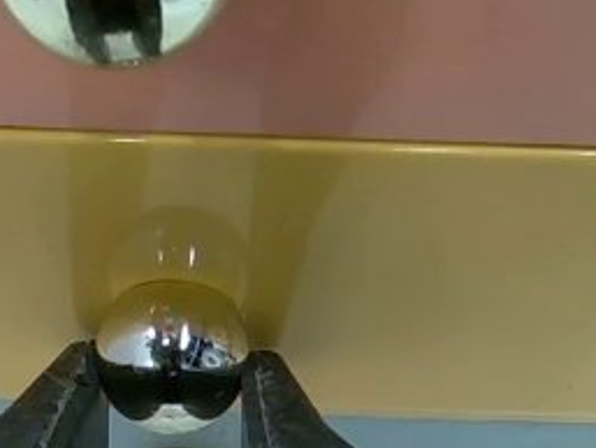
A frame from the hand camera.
From the spot at column 451, row 388 to the small knob near column 170, row 335 it is 54 millimeters.
In camera coordinates, the spot at column 342, row 305 has a depth of 135 millimeters.
The distance between the lens and the small knob near column 170, row 335 is 124 millimeters.
The range from the camera to the spot at column 448, row 295 is 132 millimeters.
From where the picture was taken, the spot at column 451, row 388 is about 155 millimeters away.
Comparing how far the spot at column 423, row 367 and the spot at column 75, row 414 are from the camera, the farther is the spot at column 423, row 367.
The distance from the camera to the spot at column 488, row 270 is 127 millimeters.
